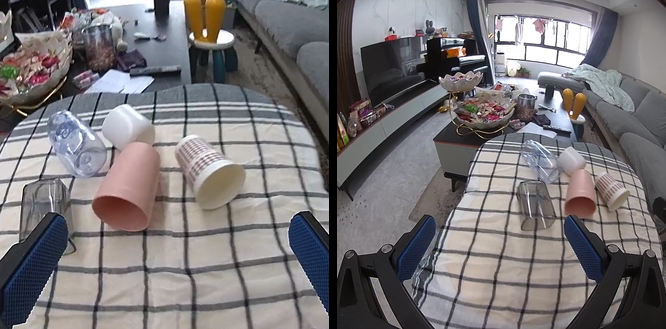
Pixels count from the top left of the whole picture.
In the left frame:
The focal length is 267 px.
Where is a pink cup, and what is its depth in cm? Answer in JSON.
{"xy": [126, 187], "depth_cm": 29.7}
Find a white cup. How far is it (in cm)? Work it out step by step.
Position in the image: (129, 130)
Opposite edges: (116, 148), (141, 114)
Size in the image = sqrt((141 - 116)**2 + (148 - 114)**2) = 42 px
Actual size ~ 6.6 cm
Depth = focal length * actual size / size in the image = 267 * 6.6 / 42 = 42.0 cm
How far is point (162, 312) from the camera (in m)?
0.248
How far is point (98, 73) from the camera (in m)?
0.814
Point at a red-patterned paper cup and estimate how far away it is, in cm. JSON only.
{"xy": [210, 171], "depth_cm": 31.2}
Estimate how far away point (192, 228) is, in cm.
33.1
